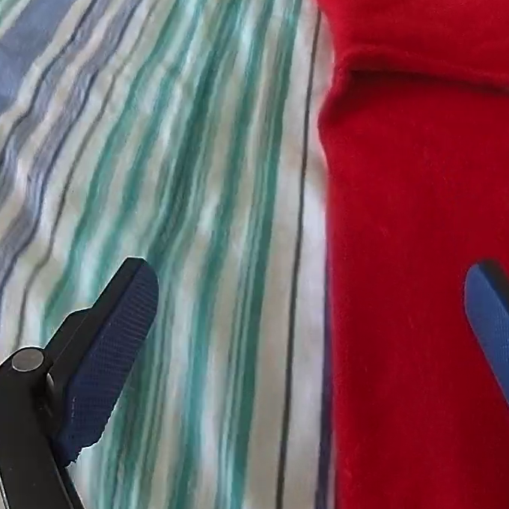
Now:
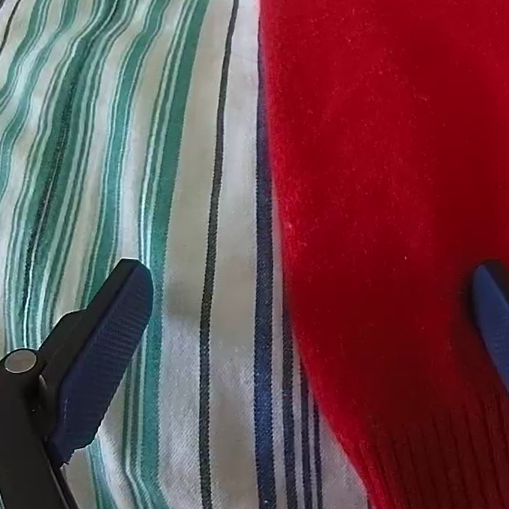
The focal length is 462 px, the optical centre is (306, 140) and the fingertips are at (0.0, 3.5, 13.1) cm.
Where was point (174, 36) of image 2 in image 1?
[242, 264]
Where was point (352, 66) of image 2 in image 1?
[409, 341]
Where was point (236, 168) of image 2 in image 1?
[302, 415]
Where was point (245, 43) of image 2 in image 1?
[311, 288]
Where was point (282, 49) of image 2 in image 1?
[350, 320]
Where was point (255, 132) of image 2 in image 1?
[321, 386]
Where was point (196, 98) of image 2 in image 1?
[267, 342]
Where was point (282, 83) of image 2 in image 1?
[349, 356]
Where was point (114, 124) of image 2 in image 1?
[192, 358]
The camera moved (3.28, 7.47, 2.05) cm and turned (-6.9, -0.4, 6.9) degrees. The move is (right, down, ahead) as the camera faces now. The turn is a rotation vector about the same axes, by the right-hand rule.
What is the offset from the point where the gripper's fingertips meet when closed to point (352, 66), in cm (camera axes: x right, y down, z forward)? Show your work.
In image 1: (409, 341)
Lens distortion: too large to triangulate
Depth by eye ≈ 14.6 cm
Right of the camera = (x − centre x) × depth ÷ focal length = (352 − 306) × 14.6 ÷ 462 = 1.5 cm
Down from the camera = (y − centre y) × depth ÷ focal length = (66 − 140) × 14.6 ÷ 462 = -2.3 cm
From the fingertips = (right, down, depth) − fingertips = (1.5, -2.3, 14.6) − (0.0, 3.5, 13.1) = (1.5, -5.8, 1.5) cm
Between the fingers? no
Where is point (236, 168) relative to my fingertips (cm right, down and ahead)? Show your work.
In image 1: (302, 415)
Lens distortion: too large to triangulate
Depth by eye ≈ 13.9 cm
Right of the camera = (x − centre x) × depth ÷ focal length = (236 − 306) × 13.9 ÷ 462 = -2.1 cm
Down from the camera = (y − centre y) × depth ÷ focal length = (168 − 140) × 13.9 ÷ 462 = 0.8 cm
From the fingertips = (right, down, depth) − fingertips = (-2.1, 0.8, 13.9) − (0.0, 3.5, 13.1) = (-2.1, -2.7, 0.8) cm
Between the fingers? no
